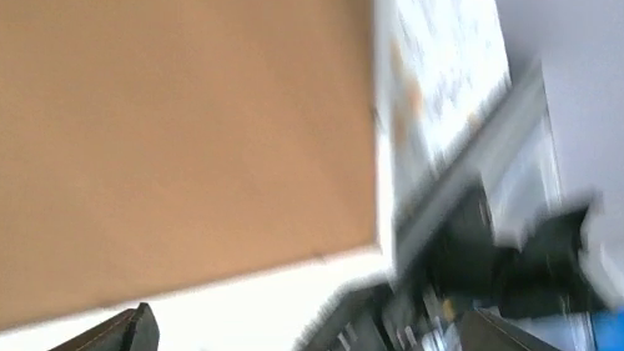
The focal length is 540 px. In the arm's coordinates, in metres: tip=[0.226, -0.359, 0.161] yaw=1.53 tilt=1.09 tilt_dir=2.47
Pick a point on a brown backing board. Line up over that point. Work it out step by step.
Brown backing board: at (80, 109)
Spot straight below the gripper: (97, 275)
Offset right in the image ≈ -0.007 m
Offset up in the image ≈ 0.070 m
Image right, in the arm's axes = (cos(yaw), sin(yaw)) = (cos(1.53), sin(1.53)) = (0.041, 0.999)
Image up, in the arm's axes = (-sin(yaw), cos(yaw)) = (-0.999, 0.041)
Move = offset right × image right + offset up × image up = -0.007 × (0.041, 0.999) + 0.070 × (-0.999, 0.041) = (-0.070, -0.004) m
Goal = tip + move = (0.226, -0.359) + (-0.070, -0.004) = (0.156, -0.363) m
Distance to move = √((-0.070)² + (-0.004)²) = 0.070 m
Already lined up (within 0.02 m)? 0.070 ≥ 0.02, so no
